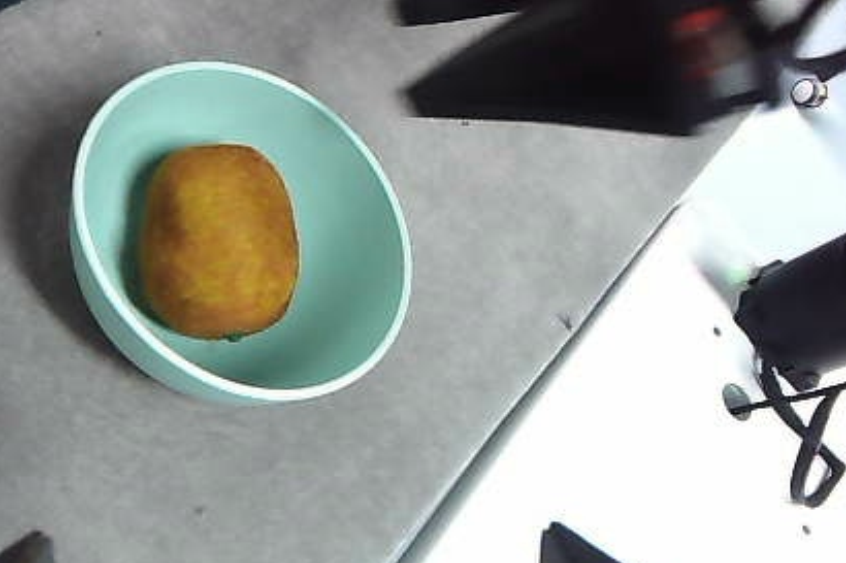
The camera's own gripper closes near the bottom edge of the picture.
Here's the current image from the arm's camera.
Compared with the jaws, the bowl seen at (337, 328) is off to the right.
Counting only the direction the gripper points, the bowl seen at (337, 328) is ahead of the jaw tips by 21 cm.
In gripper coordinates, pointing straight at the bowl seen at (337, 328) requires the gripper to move down.
